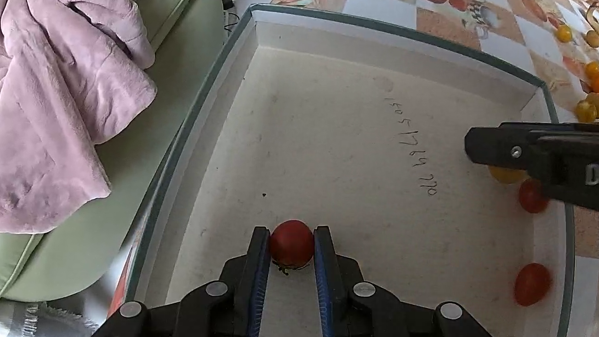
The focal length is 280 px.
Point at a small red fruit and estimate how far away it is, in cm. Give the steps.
Location: (291, 241)
Edges: (281, 223), (302, 267)
Size in pixels = √((302 - 281)² + (267 - 223)²) = 49 px
Real size ≈ 2.1 cm
Distance from the camera = focal length × real size / size in pixels = 280 × 2.1 / 49 = 12.0 cm
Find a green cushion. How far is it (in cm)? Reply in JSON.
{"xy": [130, 164], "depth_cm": 54.2}
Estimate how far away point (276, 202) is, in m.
0.141
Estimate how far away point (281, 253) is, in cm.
11.4
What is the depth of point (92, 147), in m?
0.326
